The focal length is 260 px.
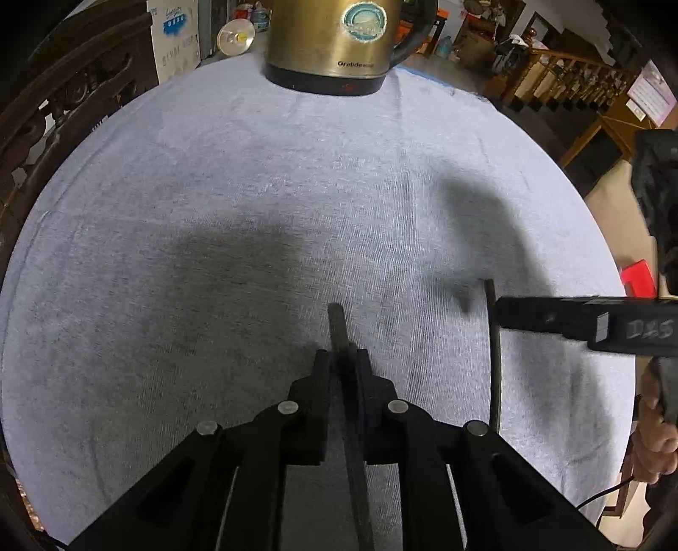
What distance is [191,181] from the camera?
154 mm

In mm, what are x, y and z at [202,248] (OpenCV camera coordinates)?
(-80, -25, 137)

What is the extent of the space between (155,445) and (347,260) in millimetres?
153

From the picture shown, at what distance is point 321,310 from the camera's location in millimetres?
137

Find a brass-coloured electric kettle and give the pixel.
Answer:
(334, 43)

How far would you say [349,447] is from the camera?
114mm

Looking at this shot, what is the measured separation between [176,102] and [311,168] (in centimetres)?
20.7

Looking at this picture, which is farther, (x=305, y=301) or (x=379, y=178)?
(x=379, y=178)

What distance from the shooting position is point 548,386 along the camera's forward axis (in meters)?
0.147

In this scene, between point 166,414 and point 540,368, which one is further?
point 540,368

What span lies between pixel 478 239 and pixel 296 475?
202 mm

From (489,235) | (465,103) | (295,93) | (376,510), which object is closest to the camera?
(376,510)

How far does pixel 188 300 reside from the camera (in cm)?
12.5

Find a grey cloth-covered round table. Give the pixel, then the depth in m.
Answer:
[211,190], 0.154 m

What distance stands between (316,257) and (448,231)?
10.1 centimetres

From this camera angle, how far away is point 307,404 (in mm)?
82

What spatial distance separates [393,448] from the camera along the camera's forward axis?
68 mm

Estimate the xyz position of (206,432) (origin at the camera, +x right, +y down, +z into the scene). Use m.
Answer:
(-0.039, 0.042, 0.062)

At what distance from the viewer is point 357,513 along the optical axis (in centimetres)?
9.9
